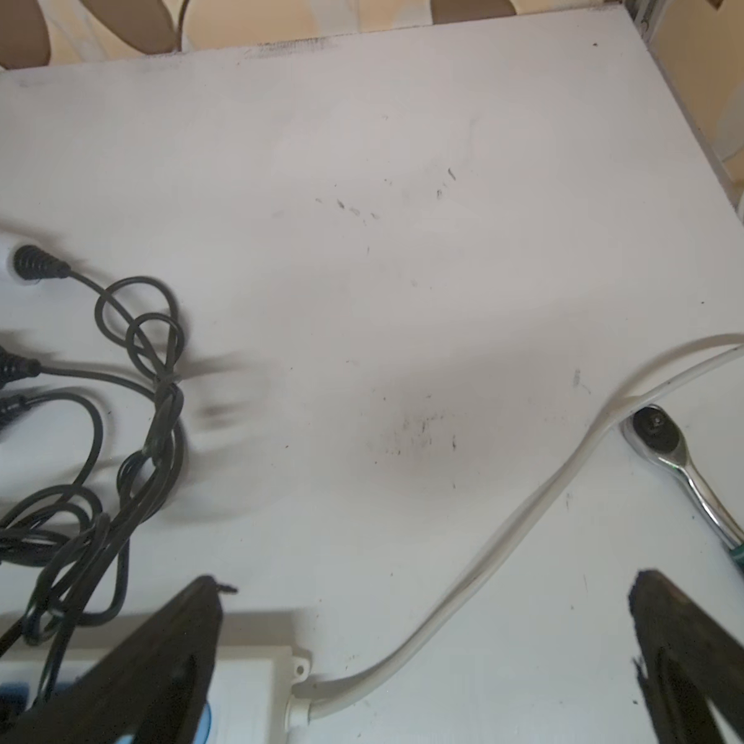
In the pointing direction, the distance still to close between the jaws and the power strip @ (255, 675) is 5.6 centimetres.
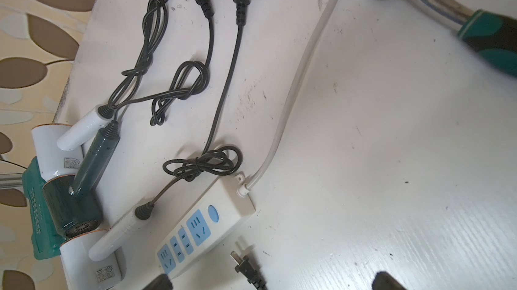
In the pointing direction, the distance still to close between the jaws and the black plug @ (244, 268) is 10.8 centimetres.
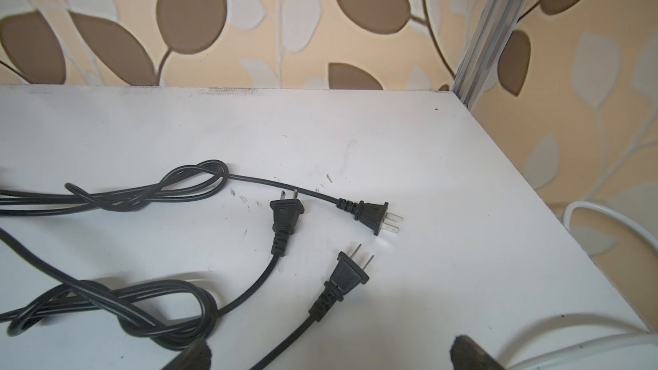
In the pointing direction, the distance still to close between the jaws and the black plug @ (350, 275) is 7.7 centimetres.
